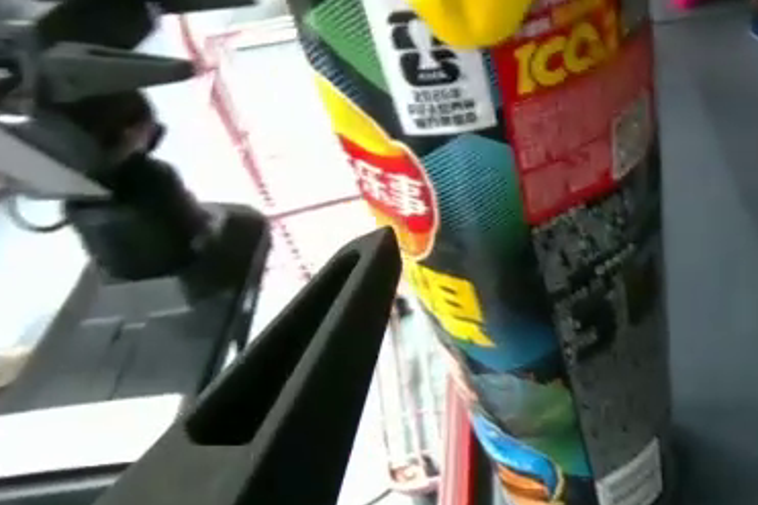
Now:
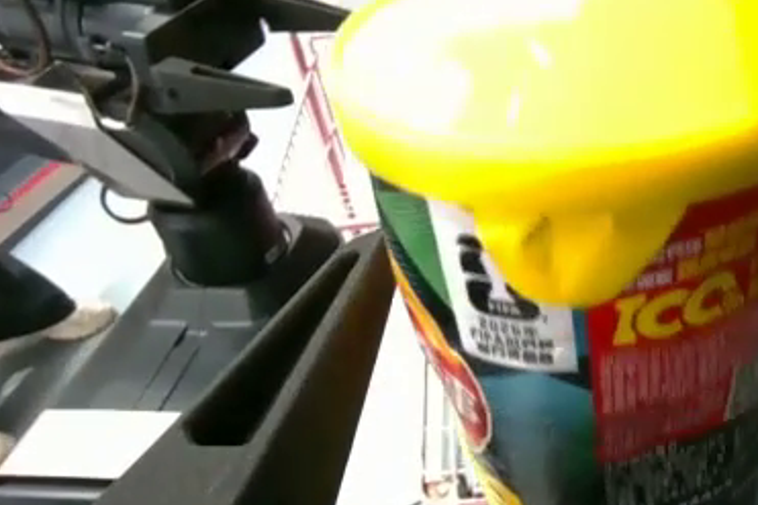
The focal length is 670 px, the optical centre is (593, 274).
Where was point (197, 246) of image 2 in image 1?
[119, 240]
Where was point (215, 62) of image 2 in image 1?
[109, 43]
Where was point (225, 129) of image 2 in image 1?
[131, 119]
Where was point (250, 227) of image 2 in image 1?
[171, 217]
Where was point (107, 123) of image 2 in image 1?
[5, 119]
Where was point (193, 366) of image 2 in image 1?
[136, 357]
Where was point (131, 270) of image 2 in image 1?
[48, 309]
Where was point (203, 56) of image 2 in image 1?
[95, 39]
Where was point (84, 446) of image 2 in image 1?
[36, 444]
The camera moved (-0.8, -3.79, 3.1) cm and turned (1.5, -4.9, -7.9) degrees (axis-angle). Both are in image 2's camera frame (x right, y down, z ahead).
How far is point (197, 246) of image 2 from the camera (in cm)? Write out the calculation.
Match in image 1: (119, 240)
Lens distortion: small
With the camera's turn undone = (119, 240) rotated by (-1.5, 4.9, 7.9) degrees = (208, 201)
Shift in y = 201 − 246 = -45 px
Pixels from centre = 201 − 274 = -73 px
Depth = (focal length × move down − pixels from centre × move ahead) ÷ shift = (670 × (-3.79) − (-73) × 3.1) ÷ (-45) = (-2539.3 − (-226.3)) ÷ (-45) = -2313 ÷ (-45) = 51.4 cm
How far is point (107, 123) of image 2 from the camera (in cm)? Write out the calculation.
Match in image 1: (5, 119)
Lens distortion: small
With the camera's turn undone = (5, 119) rotated by (-1.5, 4.9, 7.9) degrees = (126, 77)
Shift in y = 77 − 123 = -46 px
Pixels from centre = 77 − 274 = -197 px
Depth = (focal length × move down − pixels from centre × move ahead) ÷ shift = (670 × (-3.79) − (-197) × 3.1) ÷ (-46) = (-2539.3 − (-610.7)) ÷ (-46) = -1928.6 ÷ (-46) = 41.9 cm
